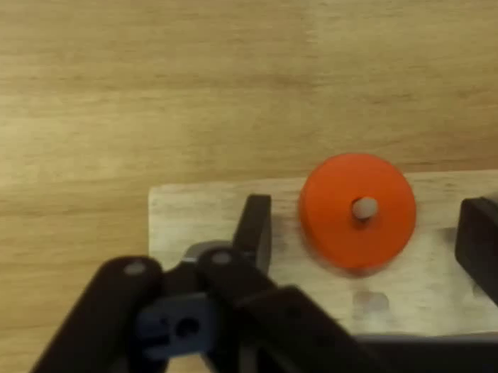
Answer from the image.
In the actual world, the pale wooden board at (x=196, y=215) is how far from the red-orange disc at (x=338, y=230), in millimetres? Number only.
54
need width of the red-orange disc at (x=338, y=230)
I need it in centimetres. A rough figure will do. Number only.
4
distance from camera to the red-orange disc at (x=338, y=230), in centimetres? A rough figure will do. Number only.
19
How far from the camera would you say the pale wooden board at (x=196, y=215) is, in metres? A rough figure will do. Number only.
0.20
